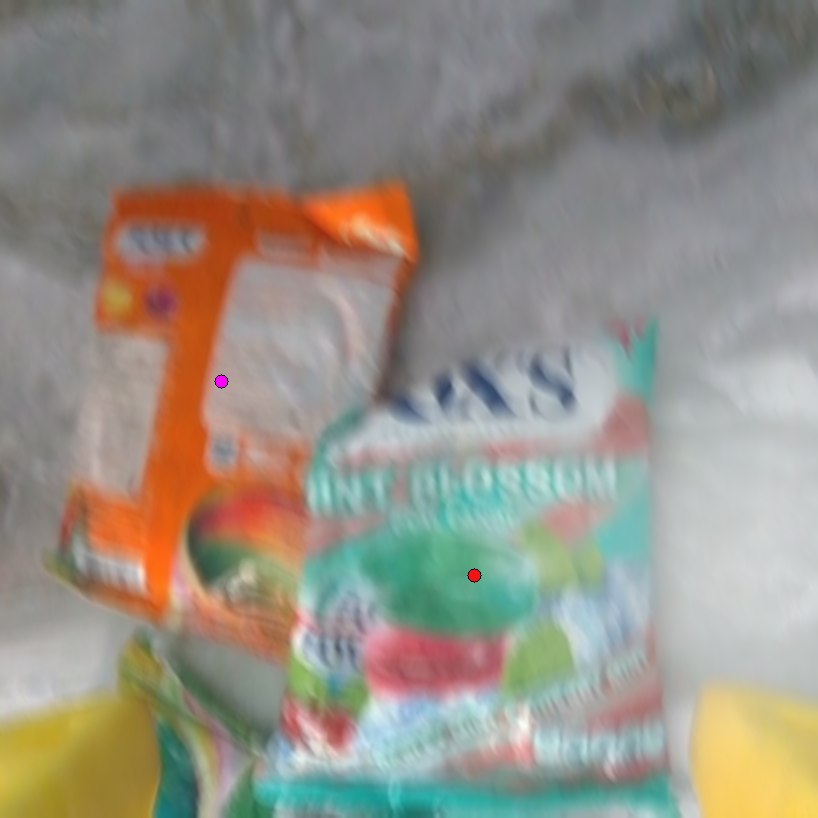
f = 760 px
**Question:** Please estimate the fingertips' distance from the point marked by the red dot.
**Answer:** 0.128m.

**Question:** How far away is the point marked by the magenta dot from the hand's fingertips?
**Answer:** 0.190m.

